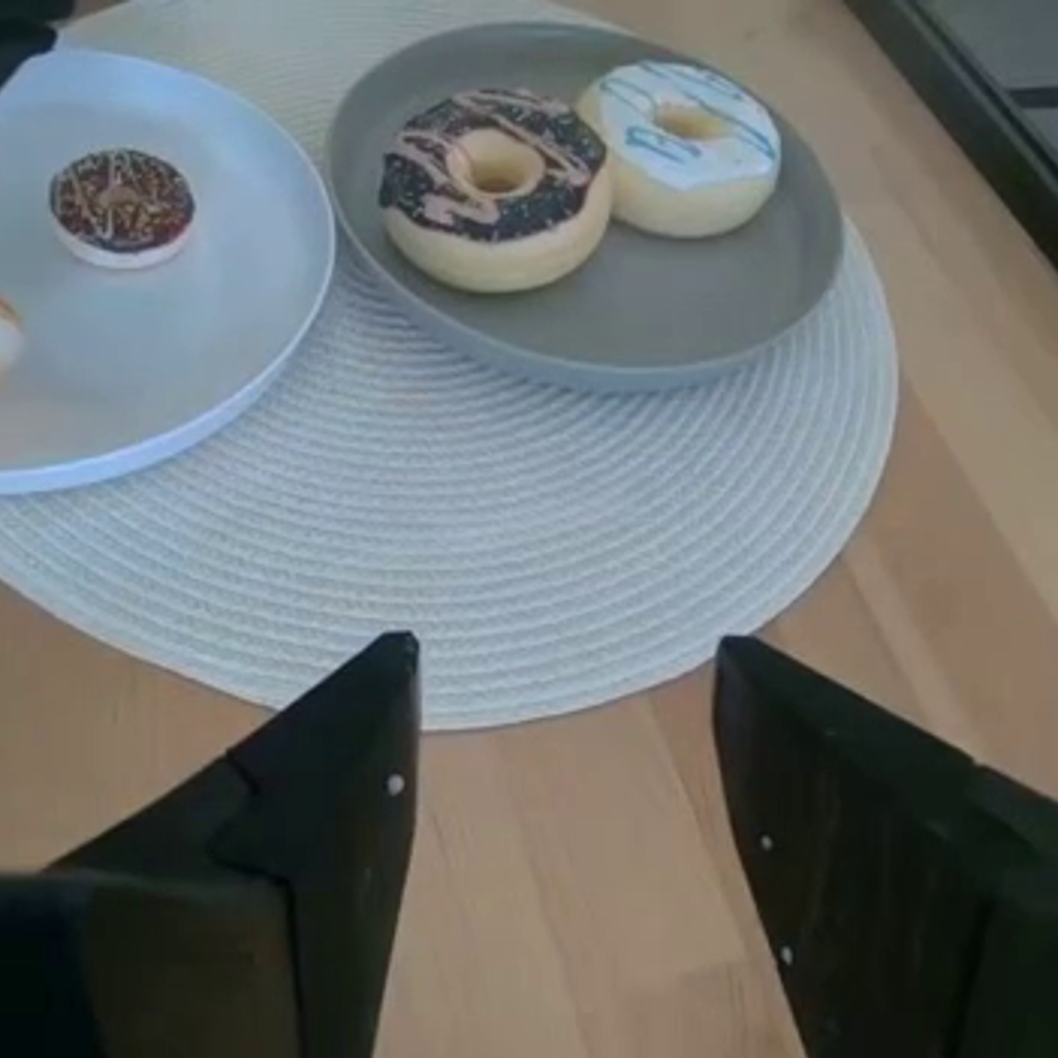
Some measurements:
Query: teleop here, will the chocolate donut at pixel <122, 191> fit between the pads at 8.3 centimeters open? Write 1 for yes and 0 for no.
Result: 1
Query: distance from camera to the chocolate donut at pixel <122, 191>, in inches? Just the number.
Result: 12.9
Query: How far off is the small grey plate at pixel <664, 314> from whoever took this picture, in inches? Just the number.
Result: 13.8
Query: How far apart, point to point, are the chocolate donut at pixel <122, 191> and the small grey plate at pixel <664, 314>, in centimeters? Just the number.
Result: 19.1
